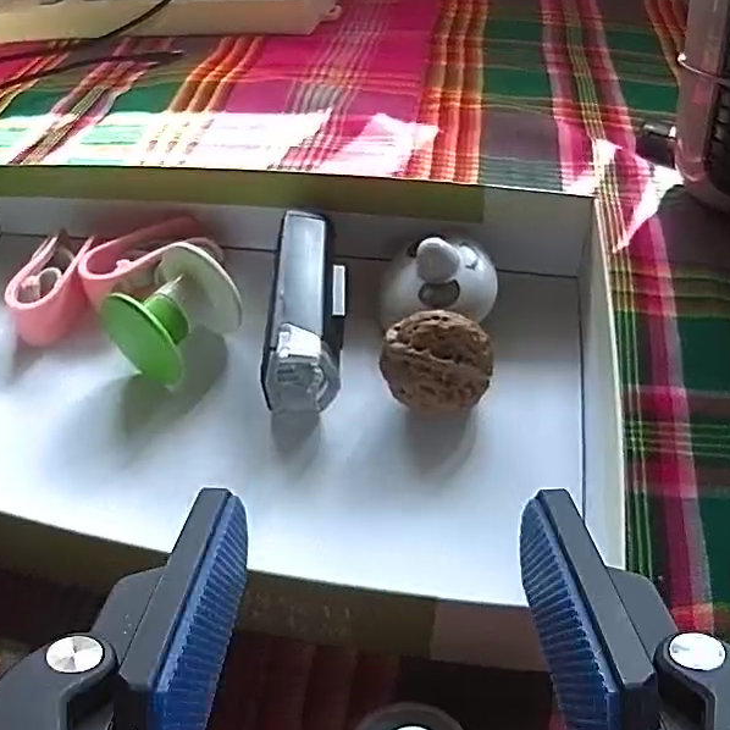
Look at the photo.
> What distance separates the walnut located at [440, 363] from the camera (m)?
Around 0.201 metres.
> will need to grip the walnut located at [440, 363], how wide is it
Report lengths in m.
Around 0.031 metres.
